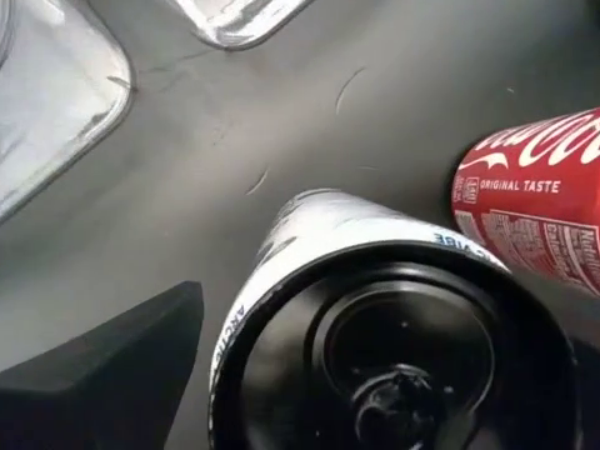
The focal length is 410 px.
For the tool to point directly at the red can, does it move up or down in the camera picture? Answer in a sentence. To point right at the red can, the image-frame shift for the gripper is up.
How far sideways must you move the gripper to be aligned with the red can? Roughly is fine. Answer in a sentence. Seen from the wrist camera, the red can is offset from the fingertips by 7 cm to the right.
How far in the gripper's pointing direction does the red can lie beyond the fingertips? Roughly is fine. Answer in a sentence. In the gripper's forward direction, the gap from the tips to the red can measures 2 cm.
